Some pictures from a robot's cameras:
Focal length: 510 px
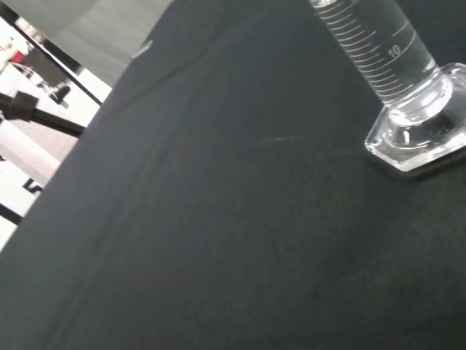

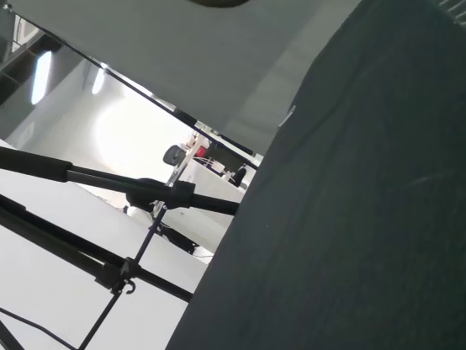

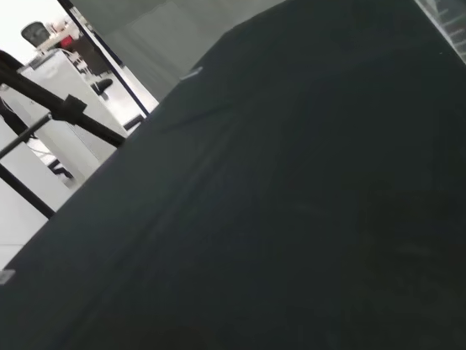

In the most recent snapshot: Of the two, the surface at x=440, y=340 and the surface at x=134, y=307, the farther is the surface at x=134, y=307.
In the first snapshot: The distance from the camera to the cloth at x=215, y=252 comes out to 27.8 cm.
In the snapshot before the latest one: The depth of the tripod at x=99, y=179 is 73.5 cm.
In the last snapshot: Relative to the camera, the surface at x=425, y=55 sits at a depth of 41.3 cm.
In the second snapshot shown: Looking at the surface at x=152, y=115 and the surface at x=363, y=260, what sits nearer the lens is the surface at x=363, y=260.
